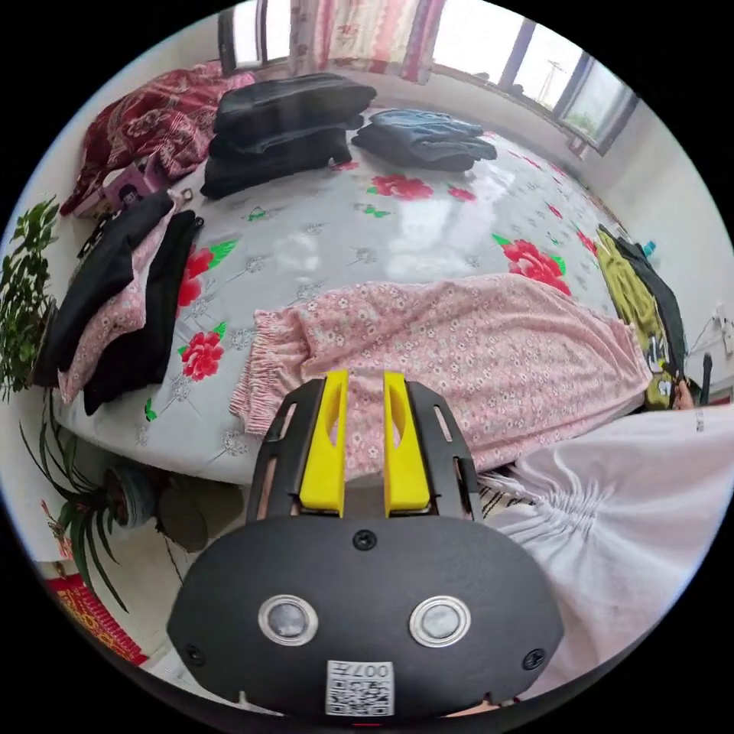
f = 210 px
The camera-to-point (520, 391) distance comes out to 256 millimetres.
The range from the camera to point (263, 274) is 283 millimetres.
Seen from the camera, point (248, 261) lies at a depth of 287 millimetres.
